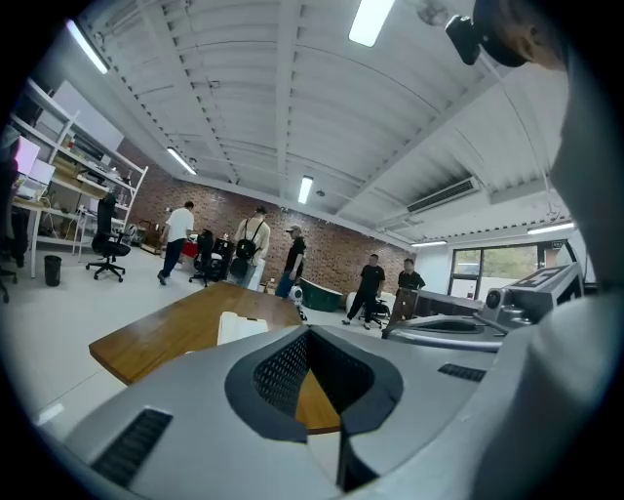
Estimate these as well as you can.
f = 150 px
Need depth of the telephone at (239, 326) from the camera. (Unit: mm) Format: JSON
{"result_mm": 380}
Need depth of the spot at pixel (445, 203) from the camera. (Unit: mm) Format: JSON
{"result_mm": 1784}
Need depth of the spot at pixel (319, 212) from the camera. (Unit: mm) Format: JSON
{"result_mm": 4019}
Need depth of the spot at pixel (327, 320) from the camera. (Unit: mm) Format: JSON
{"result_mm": 2759}
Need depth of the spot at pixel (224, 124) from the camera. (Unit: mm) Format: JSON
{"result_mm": 1741}
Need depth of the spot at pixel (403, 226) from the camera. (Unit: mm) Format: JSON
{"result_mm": 3381}
